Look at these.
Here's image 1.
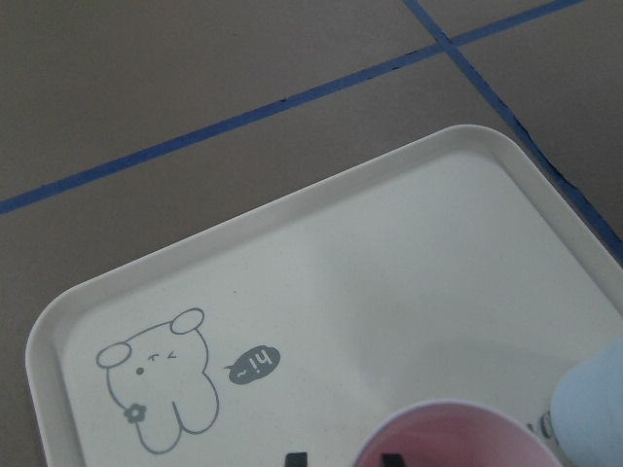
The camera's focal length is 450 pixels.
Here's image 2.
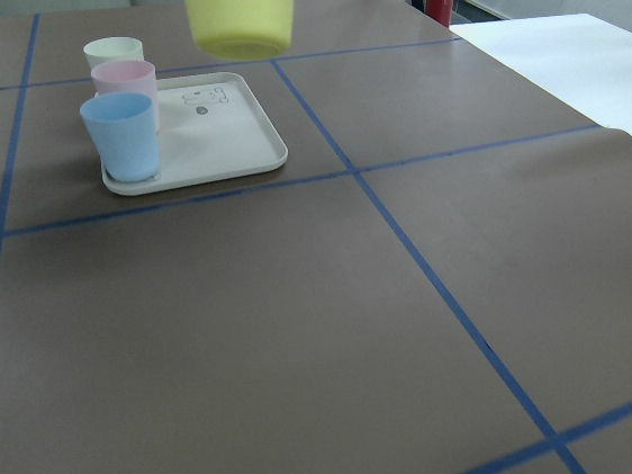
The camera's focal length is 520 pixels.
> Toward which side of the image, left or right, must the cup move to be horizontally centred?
right
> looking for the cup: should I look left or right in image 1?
right
